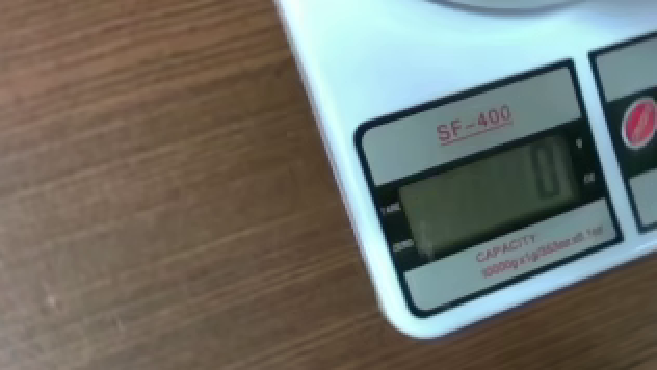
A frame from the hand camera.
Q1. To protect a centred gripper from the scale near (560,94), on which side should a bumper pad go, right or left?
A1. right

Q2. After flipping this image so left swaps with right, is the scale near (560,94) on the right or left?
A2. left

